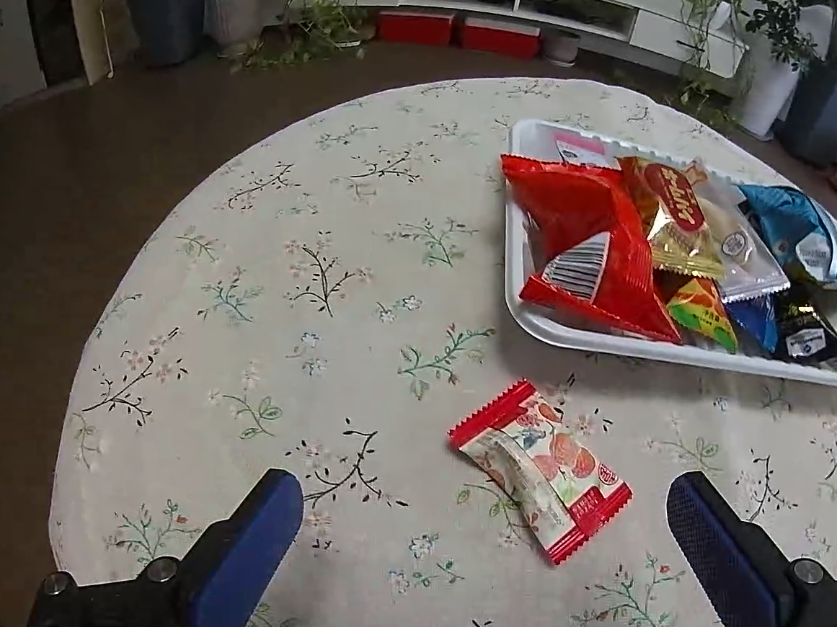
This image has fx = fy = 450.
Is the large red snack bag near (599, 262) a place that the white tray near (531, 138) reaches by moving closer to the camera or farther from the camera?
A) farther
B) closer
B) closer
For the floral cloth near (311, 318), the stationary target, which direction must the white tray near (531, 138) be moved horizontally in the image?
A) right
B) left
B) left
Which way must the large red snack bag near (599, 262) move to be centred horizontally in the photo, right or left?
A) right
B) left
B) left
